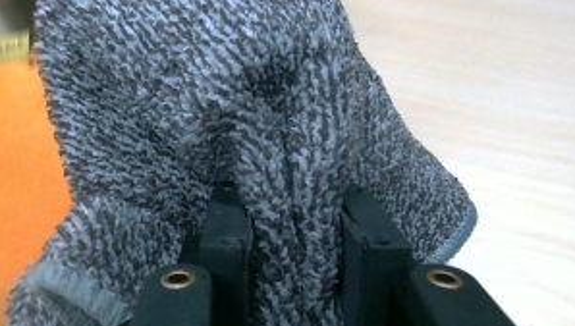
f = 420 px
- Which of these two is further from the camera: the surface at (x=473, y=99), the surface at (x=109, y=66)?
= surface at (x=473, y=99)
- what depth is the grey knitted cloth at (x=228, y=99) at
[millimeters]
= 81
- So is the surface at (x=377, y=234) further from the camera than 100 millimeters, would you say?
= no
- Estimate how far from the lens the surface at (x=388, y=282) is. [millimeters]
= 76
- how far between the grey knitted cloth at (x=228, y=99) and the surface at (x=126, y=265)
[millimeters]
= 40
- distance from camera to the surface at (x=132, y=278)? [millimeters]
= 84
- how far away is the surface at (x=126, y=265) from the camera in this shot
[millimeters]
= 83
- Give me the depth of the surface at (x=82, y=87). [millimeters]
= 86
